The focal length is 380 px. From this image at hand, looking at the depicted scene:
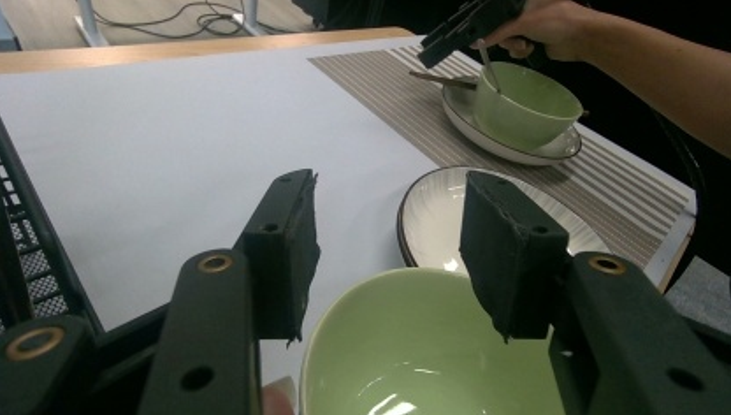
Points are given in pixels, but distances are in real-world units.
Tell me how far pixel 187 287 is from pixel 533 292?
69mm

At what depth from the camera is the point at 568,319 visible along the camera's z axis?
2.91 inches

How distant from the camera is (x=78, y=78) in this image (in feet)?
1.190

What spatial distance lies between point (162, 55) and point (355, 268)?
35.2 centimetres

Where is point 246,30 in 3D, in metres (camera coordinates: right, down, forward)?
(-0.640, -0.952, 2.042)

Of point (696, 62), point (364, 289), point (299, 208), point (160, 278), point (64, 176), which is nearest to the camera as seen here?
point (299, 208)

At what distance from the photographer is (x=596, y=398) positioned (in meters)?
0.060

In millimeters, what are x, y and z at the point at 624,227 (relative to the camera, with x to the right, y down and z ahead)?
(279, 22, 407)

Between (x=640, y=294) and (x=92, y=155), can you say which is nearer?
(x=640, y=294)

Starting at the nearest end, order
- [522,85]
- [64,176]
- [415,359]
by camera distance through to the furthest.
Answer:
[415,359] → [64,176] → [522,85]

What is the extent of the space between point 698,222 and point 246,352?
1.967 ft

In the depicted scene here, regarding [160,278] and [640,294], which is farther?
[160,278]

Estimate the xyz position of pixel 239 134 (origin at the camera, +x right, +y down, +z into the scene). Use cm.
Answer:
(-11.9, -6.9, 36.1)

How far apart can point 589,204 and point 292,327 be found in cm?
43.1

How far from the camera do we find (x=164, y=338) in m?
0.056

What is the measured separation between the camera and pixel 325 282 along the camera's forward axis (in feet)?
0.873

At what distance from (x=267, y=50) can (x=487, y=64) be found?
0.931 ft

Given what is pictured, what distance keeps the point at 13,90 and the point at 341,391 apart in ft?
1.252

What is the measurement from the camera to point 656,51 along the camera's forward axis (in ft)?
1.179

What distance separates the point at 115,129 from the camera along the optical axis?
12.75 inches

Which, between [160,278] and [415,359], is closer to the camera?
[415,359]

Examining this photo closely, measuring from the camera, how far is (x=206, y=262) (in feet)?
0.240

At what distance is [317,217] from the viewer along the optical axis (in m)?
0.309
